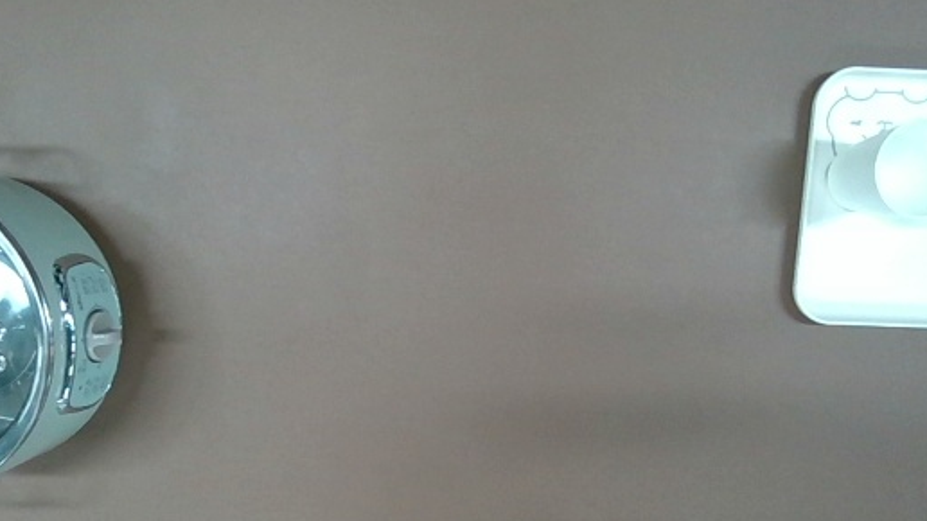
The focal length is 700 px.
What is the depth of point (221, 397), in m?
0.634
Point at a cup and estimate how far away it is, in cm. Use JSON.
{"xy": [909, 173], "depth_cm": 52.3}
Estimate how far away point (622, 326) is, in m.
0.627
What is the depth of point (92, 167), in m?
0.606
